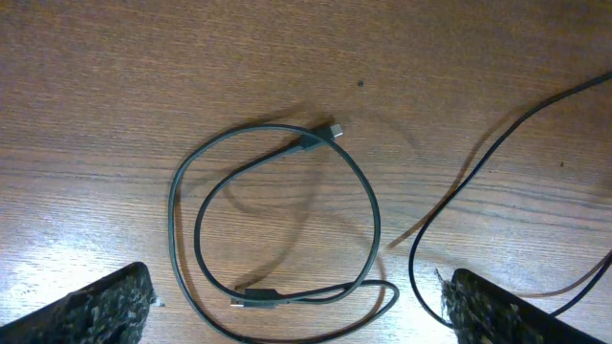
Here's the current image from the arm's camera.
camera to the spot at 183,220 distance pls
236mm

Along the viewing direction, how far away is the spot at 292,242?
245mm

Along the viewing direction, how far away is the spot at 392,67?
215mm

